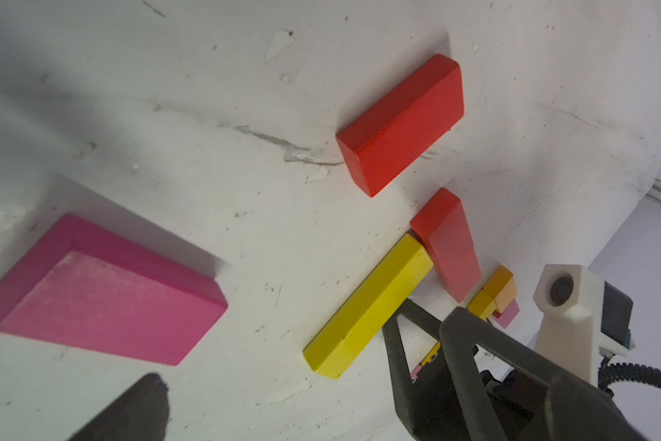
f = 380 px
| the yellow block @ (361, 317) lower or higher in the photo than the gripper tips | higher |
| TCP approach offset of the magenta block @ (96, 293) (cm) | 2.0 |
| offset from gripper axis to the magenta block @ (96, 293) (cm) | 7.5 to the left, 1.3 up |
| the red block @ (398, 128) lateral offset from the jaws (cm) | 1.5 to the right |
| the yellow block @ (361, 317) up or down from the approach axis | down |
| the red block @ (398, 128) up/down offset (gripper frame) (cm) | 3.4 up |
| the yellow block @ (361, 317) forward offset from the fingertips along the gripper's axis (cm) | 9.6 |
